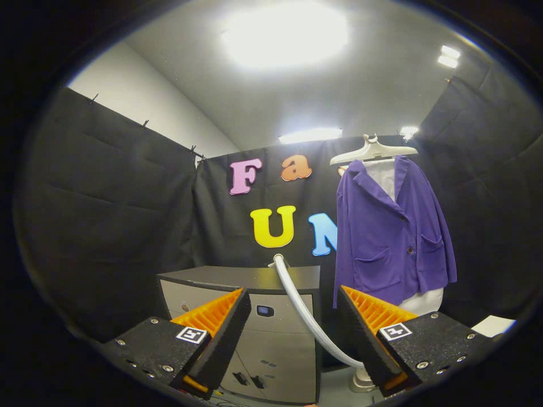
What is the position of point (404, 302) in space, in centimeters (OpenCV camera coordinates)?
(41.4, 35.9, 38.9)

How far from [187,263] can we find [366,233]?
1135 millimetres

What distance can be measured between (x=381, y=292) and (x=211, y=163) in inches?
60.85

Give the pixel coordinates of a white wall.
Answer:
(150, 107)

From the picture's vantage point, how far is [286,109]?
2.28m

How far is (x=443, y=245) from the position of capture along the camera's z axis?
402mm

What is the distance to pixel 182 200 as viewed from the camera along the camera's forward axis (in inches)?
50.47

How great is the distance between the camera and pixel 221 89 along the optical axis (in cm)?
168.0

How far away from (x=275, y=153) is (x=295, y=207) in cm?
54.1

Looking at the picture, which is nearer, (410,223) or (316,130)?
(410,223)

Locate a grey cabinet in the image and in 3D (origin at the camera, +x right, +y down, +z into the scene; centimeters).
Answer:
[268, 333], at (-1.8, 38.1, 36.1)

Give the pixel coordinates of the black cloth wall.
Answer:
(110, 209)

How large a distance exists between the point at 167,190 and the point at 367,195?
4.035 ft

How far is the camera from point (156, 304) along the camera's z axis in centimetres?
82.0

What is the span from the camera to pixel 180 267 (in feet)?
3.53

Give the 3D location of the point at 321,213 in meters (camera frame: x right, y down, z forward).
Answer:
(0.327, 0.074, 1.183)

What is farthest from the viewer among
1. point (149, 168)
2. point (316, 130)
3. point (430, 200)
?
point (316, 130)

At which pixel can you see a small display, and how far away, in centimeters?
(264, 311), 37.6 centimeters

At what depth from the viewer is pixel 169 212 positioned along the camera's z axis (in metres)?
1.15

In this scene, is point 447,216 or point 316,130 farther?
point 316,130

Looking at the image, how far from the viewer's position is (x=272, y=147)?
1.47 meters
